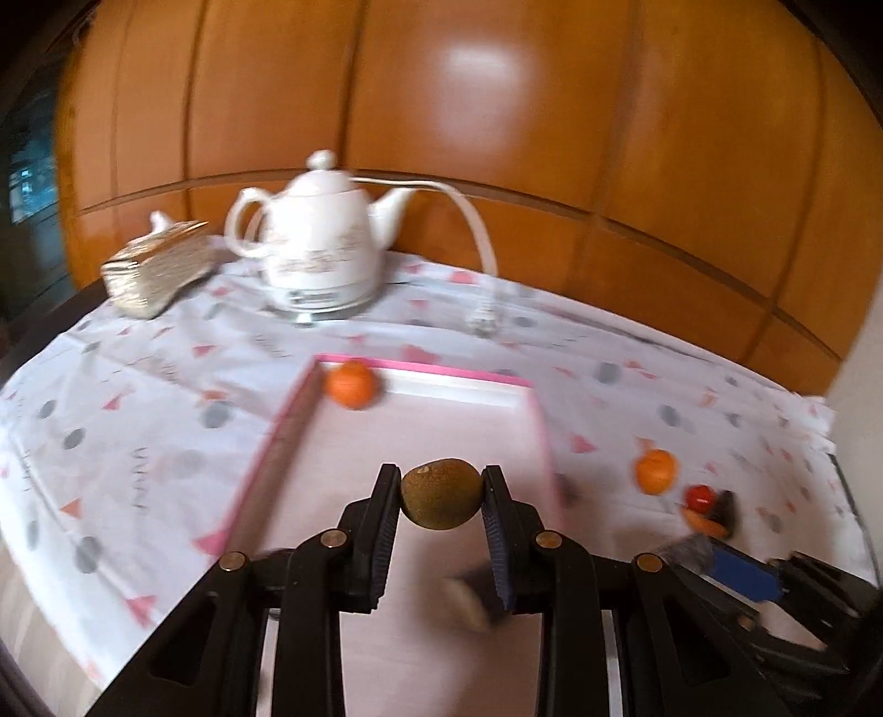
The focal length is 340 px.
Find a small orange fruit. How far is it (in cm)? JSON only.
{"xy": [353, 383], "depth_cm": 25.2}
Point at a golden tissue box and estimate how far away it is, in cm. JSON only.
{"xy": [157, 268], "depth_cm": 33.4}
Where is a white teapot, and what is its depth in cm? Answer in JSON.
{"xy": [323, 242], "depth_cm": 32.2}
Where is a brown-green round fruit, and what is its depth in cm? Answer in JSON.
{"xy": [440, 492], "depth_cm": 10.5}
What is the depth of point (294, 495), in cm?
20.0
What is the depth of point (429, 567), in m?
0.177
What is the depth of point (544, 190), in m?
0.390
